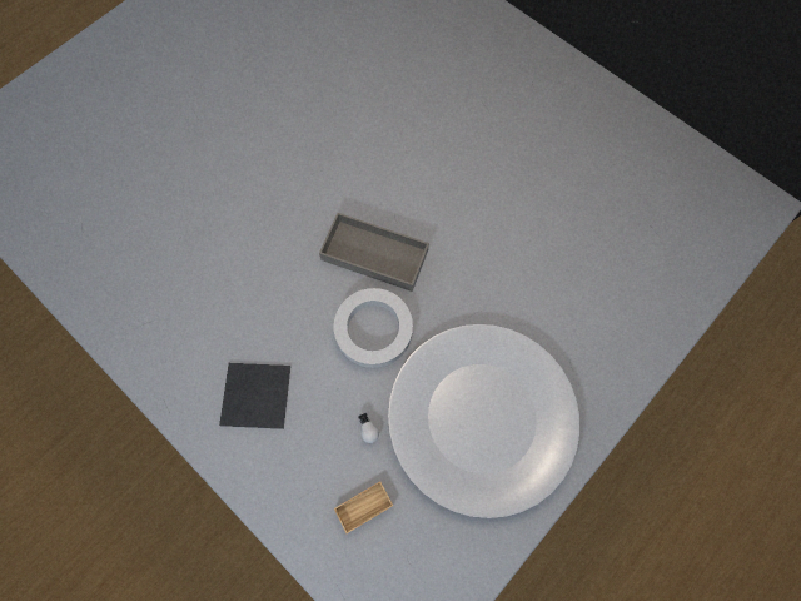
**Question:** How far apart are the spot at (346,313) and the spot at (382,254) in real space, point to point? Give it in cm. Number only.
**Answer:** 12

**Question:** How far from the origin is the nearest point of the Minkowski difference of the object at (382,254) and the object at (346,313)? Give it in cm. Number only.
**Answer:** 2

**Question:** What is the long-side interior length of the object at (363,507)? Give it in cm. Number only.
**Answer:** 7

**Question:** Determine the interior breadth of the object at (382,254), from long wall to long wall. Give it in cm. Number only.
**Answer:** 7

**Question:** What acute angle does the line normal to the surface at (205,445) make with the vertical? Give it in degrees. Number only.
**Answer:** 0

